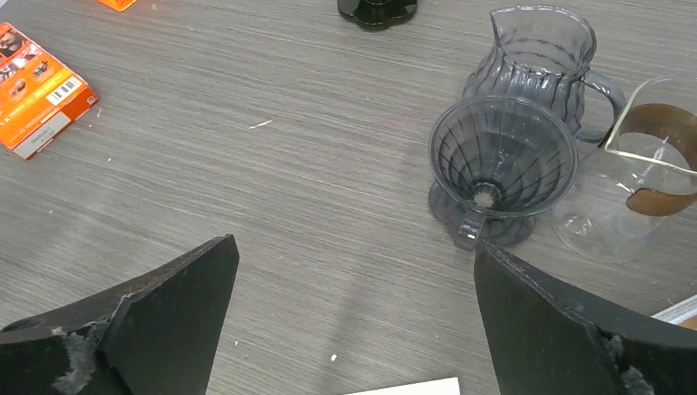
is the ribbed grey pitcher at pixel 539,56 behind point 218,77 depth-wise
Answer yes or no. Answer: No.
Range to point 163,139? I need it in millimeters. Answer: 453 millimeters.
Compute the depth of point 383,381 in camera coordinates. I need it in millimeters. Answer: 325 millimeters.
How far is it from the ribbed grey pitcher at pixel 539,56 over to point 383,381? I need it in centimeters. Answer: 28.7 centimeters.
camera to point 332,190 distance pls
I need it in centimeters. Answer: 40.3 centimeters.
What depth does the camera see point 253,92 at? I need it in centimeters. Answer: 46.8 centimeters.
